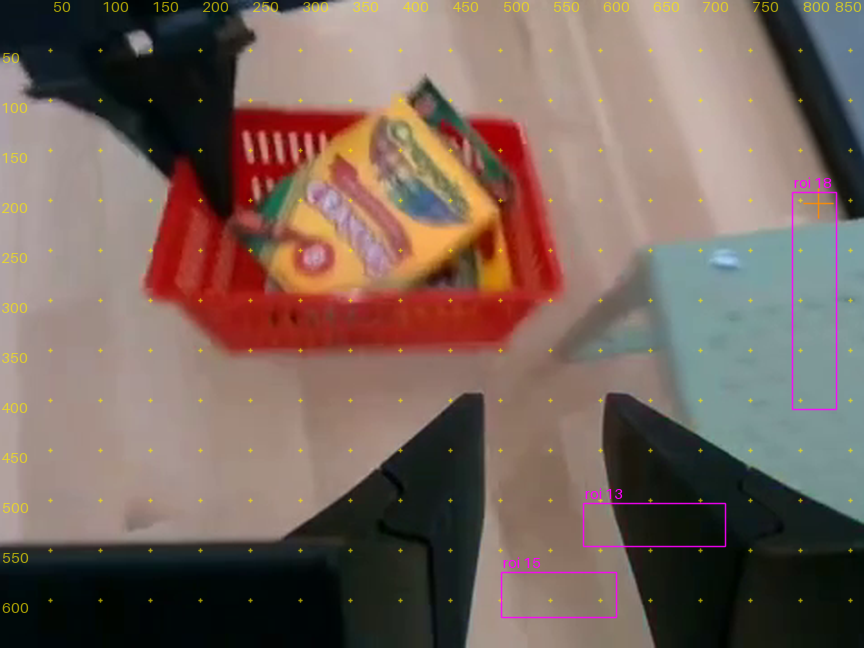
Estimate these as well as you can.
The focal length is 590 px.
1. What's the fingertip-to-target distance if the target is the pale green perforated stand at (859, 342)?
About 0.151 metres.
